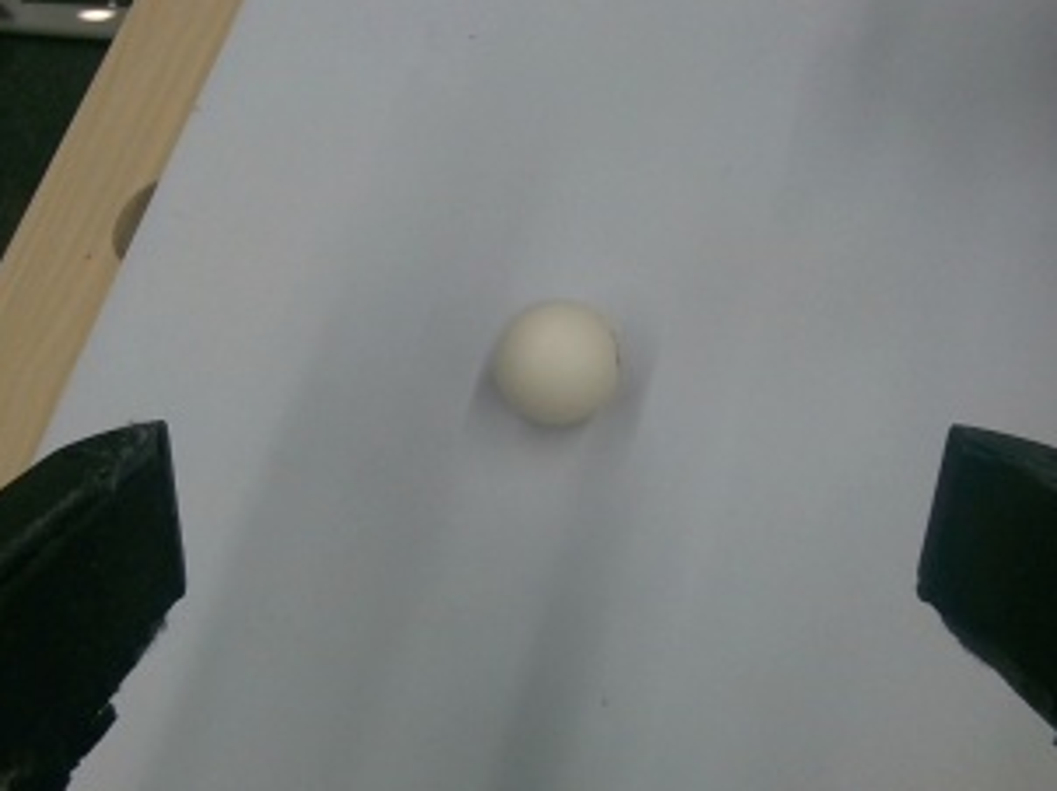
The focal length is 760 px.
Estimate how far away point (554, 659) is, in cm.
23.6
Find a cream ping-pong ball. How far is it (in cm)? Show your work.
Pixel: (558, 365)
Edge pixels: (556, 302), (556, 425)
Apparent size = 425 - 302 = 123 px
True size ≈ 3.8 cm
Distance = focal length * true size / apparent size = 760 * 3.8 / 123 = 23.5 cm
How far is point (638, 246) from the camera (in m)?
0.277
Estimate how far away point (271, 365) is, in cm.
30.1
